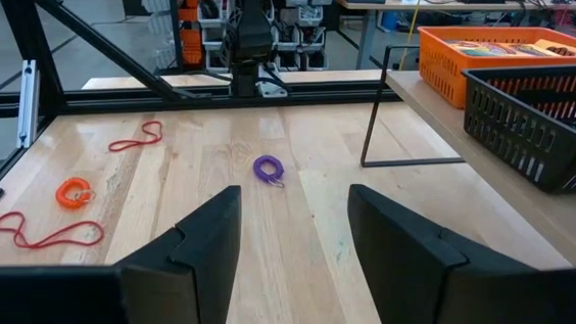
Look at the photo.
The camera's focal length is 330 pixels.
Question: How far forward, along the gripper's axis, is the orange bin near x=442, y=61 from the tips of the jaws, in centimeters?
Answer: 24.7 cm

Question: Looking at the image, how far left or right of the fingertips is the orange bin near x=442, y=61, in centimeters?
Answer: Right: 17.3 cm

